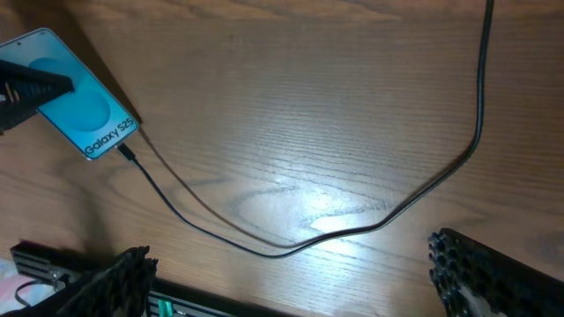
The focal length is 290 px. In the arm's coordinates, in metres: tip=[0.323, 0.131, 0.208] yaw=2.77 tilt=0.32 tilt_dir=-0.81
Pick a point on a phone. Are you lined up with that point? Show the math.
Phone: at (86, 114)
Spot straight below the gripper: (340, 132)
Offset right in the picture ~ -0.281 m
Offset up in the picture ~ 0.012 m
Picture right, in the arm's axes = (cos(yaw), sin(yaw)) = (cos(2.77), sin(2.77)) = (-0.932, 0.363)
Picture up, in the arm's axes = (-sin(yaw), cos(yaw)) = (-0.363, -0.932)
Move = offset right * picture right + offset up * picture up = -0.281 * (-0.932, 0.363) + 0.012 * (-0.363, -0.932) = (0.258, -0.113) m
Target = tip + move = (0.323, 0.131) + (0.258, -0.113) = (0.581, 0.018) m
Distance to move = sqrt(0.258**2 + (-0.113)**2) = 0.282 m
Lined up (within 0.02 m)? 0.282 >= 0.02, so no
